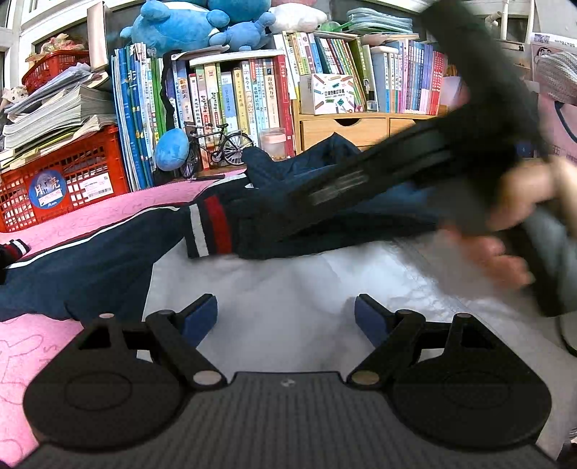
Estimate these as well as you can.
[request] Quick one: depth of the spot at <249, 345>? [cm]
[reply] Maybe 12.9 cm.
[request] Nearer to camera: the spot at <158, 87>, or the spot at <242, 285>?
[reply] I'd say the spot at <242, 285>.
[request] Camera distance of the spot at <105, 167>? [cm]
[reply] The depth is 40.2 cm.
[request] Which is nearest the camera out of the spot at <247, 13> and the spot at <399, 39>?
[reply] It looks like the spot at <247, 13> is nearer.
